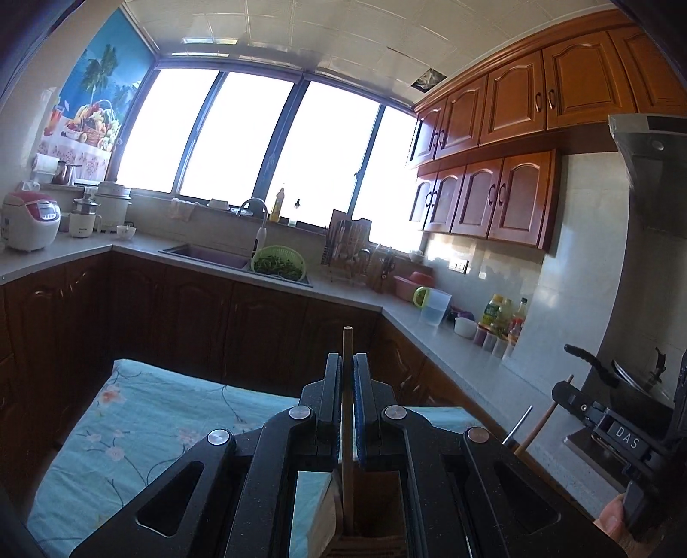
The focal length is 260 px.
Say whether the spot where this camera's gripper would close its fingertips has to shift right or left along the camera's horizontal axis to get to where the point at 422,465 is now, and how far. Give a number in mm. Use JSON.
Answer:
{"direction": "right", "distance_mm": 20}

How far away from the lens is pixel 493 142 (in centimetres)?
100.6

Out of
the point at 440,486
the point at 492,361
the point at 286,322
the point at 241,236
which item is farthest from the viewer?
the point at 241,236

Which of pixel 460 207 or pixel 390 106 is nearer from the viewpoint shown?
pixel 460 207

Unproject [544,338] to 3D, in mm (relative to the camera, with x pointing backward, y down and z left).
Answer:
(-774, 160, -727)

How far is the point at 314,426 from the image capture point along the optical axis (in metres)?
0.079

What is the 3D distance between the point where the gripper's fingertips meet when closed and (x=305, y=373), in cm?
131.0

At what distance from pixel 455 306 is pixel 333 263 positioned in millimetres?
868

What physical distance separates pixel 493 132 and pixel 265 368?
1681 millimetres

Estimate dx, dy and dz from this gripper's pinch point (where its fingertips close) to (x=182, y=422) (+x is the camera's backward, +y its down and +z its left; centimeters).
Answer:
(-17.6, 15.3, 23.9)

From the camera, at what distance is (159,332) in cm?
113.8

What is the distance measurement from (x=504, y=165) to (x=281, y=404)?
1372 millimetres

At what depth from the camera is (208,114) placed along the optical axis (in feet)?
4.765

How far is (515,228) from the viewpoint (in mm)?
954

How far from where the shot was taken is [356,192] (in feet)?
6.282

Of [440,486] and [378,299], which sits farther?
[378,299]

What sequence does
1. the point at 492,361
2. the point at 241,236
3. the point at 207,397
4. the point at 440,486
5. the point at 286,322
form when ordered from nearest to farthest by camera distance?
1. the point at 440,486
2. the point at 207,397
3. the point at 492,361
4. the point at 286,322
5. the point at 241,236

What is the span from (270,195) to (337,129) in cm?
73.2

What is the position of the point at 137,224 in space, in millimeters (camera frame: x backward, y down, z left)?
(-1471, -512, 1524)

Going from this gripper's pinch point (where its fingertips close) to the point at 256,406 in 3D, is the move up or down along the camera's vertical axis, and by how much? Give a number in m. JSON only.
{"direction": "down", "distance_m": 0.156}

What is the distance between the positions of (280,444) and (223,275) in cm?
123.5

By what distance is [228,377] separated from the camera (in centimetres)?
127.1

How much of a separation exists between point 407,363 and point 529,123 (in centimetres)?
117.8

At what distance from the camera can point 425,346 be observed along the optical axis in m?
0.937

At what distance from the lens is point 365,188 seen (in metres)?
1.972

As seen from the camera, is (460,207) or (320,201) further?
(320,201)

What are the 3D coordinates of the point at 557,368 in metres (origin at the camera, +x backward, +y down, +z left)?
(-0.671, 0.250, -0.717)
